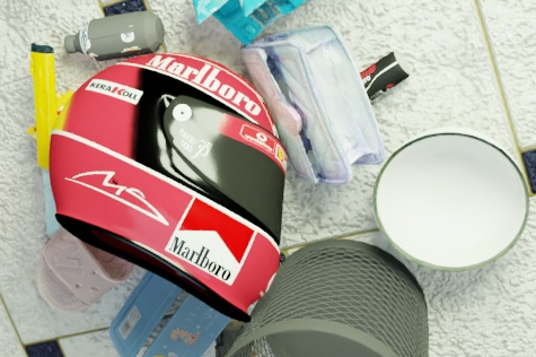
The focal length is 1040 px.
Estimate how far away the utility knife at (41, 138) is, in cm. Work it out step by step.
Edge pixels: (50, 46), (46, 234)
Physical size parallel to the image plane ~ 21.2 cm
Size in pixels = sqrt((50 - 46)**2 + (234 - 46)**2) = 188 px
Distance = focal length * physical size / size in pixels = 1040 * 21.2 / 188 = 117.3 cm
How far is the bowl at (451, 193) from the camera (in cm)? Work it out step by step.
Edge pixels: (373, 200), (529, 200)
Physical size parallel to the image plane ~ 16.0 cm
Size in pixels = 529 - 373 = 156 px
Distance = focal length * physical size / size in pixels = 1040 * 16.0 / 156 = 106.7 cm
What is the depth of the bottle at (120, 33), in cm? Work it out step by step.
Edge pixels: (64, 45), (164, 29)
Physical size parallel to the image plane ~ 11.0 cm
Size in pixels = sqrt((164 - 64)**2 + (45 - 29)**2) = 101 px
Distance = focal length * physical size / size in pixels = 1040 * 11.0 / 101 = 113.3 cm
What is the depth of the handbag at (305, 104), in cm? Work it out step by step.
Edge pixels: (277, 33), (348, 181)
Physical size parallel to the image plane ~ 16.9 cm
Size in pixels = sqrt((348 - 277)**2 + (181 - 33)**2) = 164 px
Distance = focal length * physical size / size in pixels = 1040 * 16.9 / 164 = 107.2 cm
